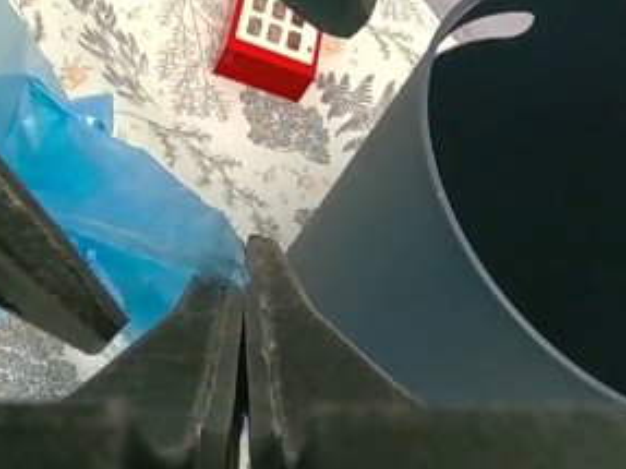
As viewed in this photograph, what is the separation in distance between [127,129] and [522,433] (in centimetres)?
51.6

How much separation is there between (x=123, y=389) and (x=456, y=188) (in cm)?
41.9

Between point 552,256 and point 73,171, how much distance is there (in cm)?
37.1

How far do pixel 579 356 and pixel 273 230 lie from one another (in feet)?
0.629

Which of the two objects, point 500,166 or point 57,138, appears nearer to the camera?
point 57,138

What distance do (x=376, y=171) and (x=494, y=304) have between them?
7.9 centimetres

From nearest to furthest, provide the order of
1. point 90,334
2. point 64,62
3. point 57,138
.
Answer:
point 90,334 < point 57,138 < point 64,62

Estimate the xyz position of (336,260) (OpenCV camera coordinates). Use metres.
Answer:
(0.010, 0.010, 0.371)

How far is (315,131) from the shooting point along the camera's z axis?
0.587m

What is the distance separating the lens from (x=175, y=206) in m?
0.155

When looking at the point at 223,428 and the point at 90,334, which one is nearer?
the point at 223,428

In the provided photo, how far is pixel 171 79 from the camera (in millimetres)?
560

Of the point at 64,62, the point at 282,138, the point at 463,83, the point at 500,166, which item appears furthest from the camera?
the point at 282,138

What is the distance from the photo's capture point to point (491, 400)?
1.035 feet

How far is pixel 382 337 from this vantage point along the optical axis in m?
0.344

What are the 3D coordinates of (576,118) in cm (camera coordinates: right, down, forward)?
(13.0, -5.8, 43.0)

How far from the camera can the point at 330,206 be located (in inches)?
15.62

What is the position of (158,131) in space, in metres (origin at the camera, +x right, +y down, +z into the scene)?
(-0.099, -0.066, 0.539)

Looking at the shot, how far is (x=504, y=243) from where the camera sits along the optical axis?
0.507 metres

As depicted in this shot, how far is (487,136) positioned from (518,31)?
71 mm

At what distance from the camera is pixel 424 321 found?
316 mm

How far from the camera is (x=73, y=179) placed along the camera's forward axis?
160 mm
